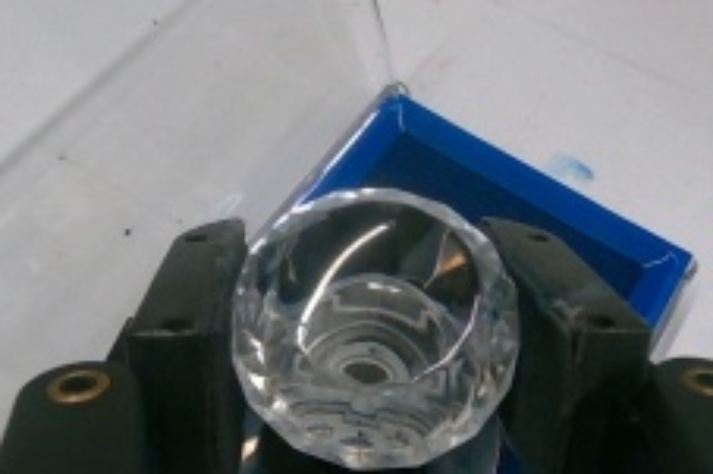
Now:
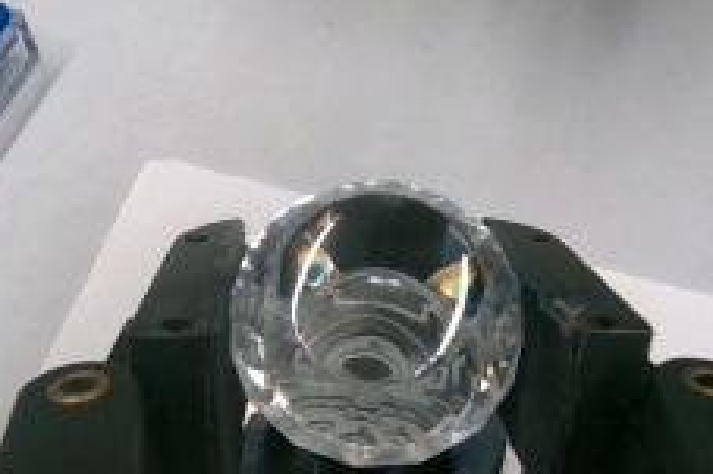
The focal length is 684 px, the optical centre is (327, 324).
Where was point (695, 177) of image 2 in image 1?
out of view
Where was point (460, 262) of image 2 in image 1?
moved
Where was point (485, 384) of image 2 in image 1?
moved
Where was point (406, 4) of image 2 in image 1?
out of view
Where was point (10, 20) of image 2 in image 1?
[683, 265]
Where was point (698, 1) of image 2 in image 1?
out of view
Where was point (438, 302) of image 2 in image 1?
moved
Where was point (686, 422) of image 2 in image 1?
on the gripper
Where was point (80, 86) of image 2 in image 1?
[708, 332]
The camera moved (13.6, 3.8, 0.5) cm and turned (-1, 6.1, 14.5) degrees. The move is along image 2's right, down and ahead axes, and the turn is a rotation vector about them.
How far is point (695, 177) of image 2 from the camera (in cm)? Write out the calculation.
Same point in image 1: out of view, so can't triangulate
Estimated depth: about 16.7 cm
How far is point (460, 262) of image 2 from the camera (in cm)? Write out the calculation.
Same point in image 1: it moved, so can't triangulate
Estimated depth: about 9.1 cm
